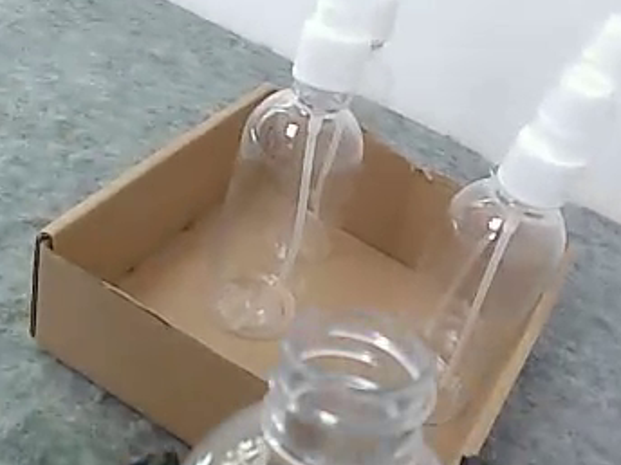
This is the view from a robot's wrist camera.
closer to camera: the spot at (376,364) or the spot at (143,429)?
the spot at (376,364)

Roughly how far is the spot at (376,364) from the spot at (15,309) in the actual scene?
22.1 cm

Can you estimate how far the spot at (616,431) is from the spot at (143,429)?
19.1 cm

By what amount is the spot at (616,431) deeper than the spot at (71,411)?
6.6 cm

